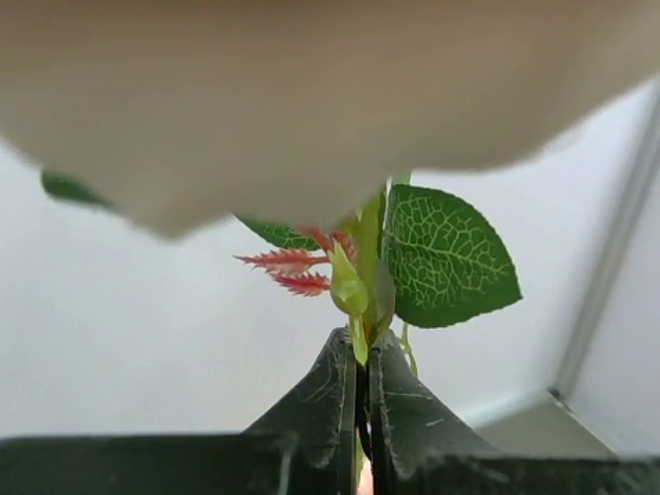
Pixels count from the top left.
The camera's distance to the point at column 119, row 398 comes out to 0.590 metres.
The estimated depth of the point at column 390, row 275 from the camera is 0.117 metres.
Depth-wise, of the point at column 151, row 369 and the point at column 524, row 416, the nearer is the point at column 151, row 369.
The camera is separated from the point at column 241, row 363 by 0.646 metres.
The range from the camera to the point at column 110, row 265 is 0.525 metres.
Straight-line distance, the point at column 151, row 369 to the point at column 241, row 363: 0.104 metres.
